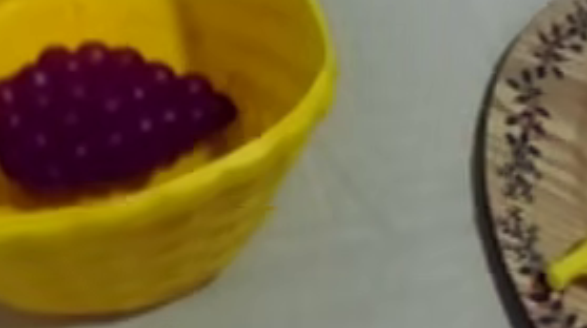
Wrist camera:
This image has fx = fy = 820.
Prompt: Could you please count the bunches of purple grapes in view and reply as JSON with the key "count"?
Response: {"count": 1}

Prompt: Which object lies further away from the lens, the yellow basket seen at 72,255 or the point at 346,295? Answer in a sentence.
Response: It's the point at 346,295.

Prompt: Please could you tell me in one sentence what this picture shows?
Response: It shows a yellow basket with a purple grape bunch inside, next to a partly visible light brown patterned item with a dark rim, on a pale surface.

Prompt: Check whether the distance from the camera to the point at 392,230 exceeds 200 millimeters. Answer yes or no.
Response: Yes.

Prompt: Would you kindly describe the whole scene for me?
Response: A yellow basket holding a bunch of purple toy-like grapes sits at the left on a pale surface. At the right edge is part of a rounded, light brown item with a dark rim and a dark leafy pattern, with the tip of something yellow over it. The picture is somewhat blurry.

Prompt: Estimate the real-world distance between the point at 520,188 and the point at 175,13. No need to be exact. Tell me briefly.
Response: Approximately 209 millimeters.

